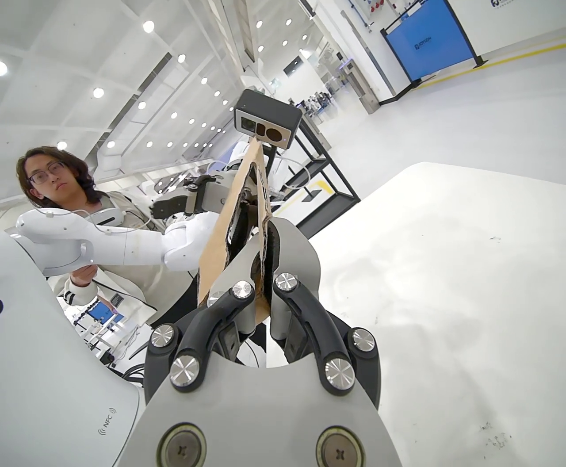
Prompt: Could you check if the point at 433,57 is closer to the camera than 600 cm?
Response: yes

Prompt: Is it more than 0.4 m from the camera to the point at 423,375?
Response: no

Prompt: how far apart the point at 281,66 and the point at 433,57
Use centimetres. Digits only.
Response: 367.0

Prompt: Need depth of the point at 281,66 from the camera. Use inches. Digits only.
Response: 204.3

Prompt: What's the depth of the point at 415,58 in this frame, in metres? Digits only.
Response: 2.861

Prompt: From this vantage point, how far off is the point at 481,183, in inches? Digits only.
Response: 14.5

